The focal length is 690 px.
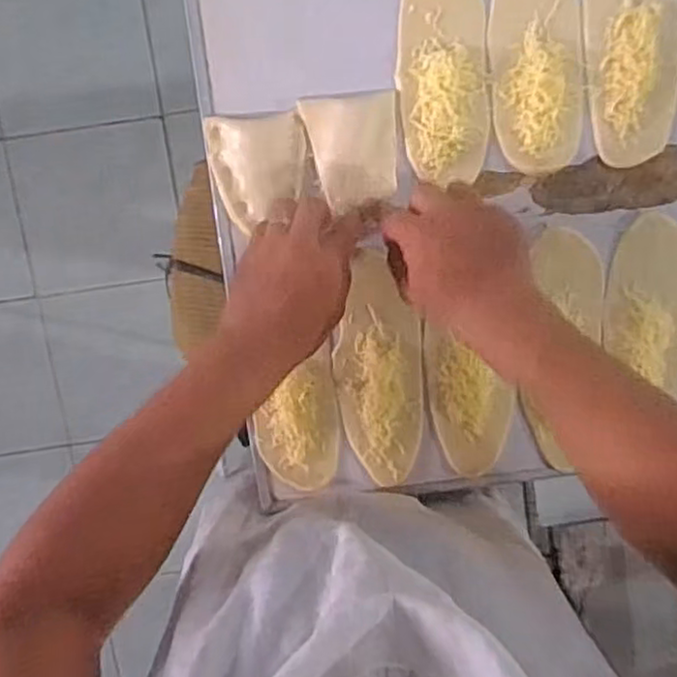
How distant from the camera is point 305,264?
0.48 m

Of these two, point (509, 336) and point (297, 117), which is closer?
point (509, 336)

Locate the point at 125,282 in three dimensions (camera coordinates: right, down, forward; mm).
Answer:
(-413, -109, 1329)

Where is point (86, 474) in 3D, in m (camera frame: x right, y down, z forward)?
(-0.155, 0.084, 0.421)

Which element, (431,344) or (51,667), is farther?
(431,344)

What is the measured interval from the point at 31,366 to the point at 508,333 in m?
1.17

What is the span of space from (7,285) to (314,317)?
3.524 feet

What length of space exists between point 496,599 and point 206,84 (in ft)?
1.42

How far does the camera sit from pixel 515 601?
15.77 inches

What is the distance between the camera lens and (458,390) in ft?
1.90

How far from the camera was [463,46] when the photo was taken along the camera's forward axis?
549 mm

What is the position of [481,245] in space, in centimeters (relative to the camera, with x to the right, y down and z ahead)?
(9.8, -6.3, 47.1)

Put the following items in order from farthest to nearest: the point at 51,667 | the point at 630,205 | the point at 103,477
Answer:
the point at 630,205 > the point at 103,477 > the point at 51,667

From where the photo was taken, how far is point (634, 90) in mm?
552

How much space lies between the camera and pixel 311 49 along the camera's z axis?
1.807 feet

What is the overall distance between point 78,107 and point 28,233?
10.21 inches

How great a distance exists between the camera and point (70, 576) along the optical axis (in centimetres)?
39.7

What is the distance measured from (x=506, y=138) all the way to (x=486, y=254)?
14.2 centimetres

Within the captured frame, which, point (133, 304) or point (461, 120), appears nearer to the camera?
point (461, 120)

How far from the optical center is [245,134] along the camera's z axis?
548 mm

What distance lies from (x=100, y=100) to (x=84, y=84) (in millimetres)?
40

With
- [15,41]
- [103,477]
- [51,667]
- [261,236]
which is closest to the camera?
[51,667]

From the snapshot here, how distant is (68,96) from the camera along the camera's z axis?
4.173ft
